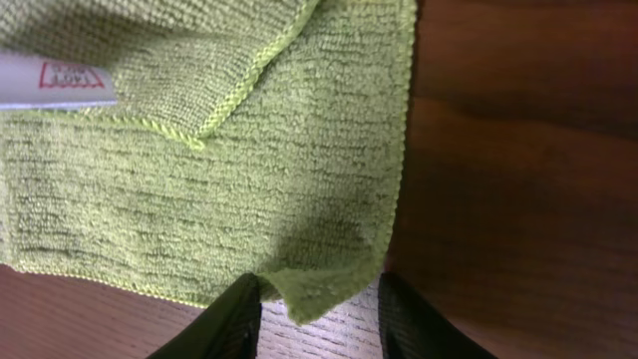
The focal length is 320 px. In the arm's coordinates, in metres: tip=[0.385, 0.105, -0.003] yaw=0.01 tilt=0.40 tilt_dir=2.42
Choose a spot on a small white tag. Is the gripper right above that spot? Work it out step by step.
Small white tag: pixel (74, 91)
Spot straight below the gripper: (315, 296)
Error right in the picture ≈ -0.068 m
Error up in the picture ≈ 0.060 m
Picture right, in the arm's axes = (cos(yaw), sin(yaw)) = (cos(0.01), sin(0.01)) = (1.000, 0.010)
Picture up, in the arm's axes = (-sin(yaw), cos(yaw)) = (-0.010, 1.000)
Move = error right × picture right + error up × picture up = -0.068 × (1.000, 0.010) + 0.060 × (-0.010, 1.000) = (-0.069, 0.059) m
Goal = tip + move = (0.385, 0.105) + (-0.069, 0.059) = (0.316, 0.164) m
Distance to move = √((-0.069)² + 0.059²) = 0.091 m
Lined up (within 0.02 m)? 0.091 ≥ 0.02, so no
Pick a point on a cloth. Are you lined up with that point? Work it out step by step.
Cloth: pixel (154, 214)
Spot straight below the gripper: (315, 296)
Error right in the picture ≈ -0.062 m
Error up in the picture ≈ 0.019 m
Picture right, in the arm's axes = (cos(yaw), sin(yaw)) = (cos(0.01), sin(0.01)) = (1.000, 0.010)
Picture up, in the arm's axes = (-sin(yaw), cos(yaw)) = (-0.010, 1.000)
Move = error right × picture right + error up × picture up = -0.062 × (1.000, 0.010) + 0.019 × (-0.010, 1.000) = (-0.062, 0.018) m
Goal = tip + move = (0.385, 0.105) + (-0.062, 0.018) = (0.323, 0.123) m
Distance to move = √((-0.062)² + 0.018²) = 0.065 m
Lined up (within 0.02 m)? 0.065 ≥ 0.02, so no
